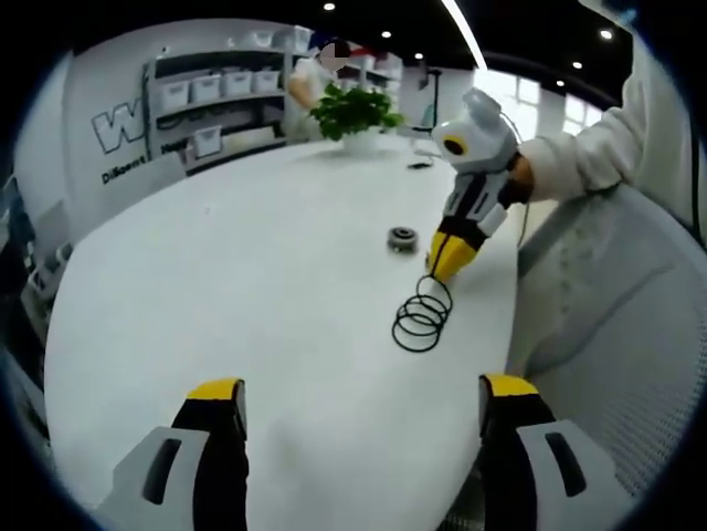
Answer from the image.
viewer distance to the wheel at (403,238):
30.0 cm
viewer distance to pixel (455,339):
19.6 cm
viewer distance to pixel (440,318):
21.3 cm
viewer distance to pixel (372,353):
18.5 cm
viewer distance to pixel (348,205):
42.9 cm
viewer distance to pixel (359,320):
21.4 cm
